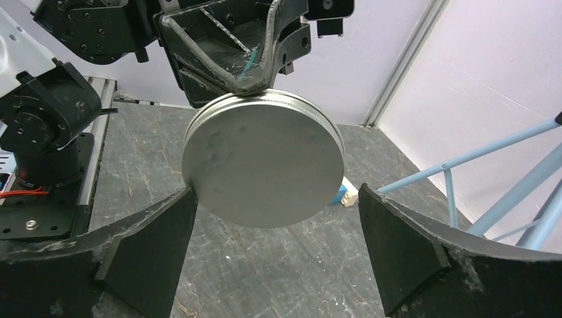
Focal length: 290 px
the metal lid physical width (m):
0.07
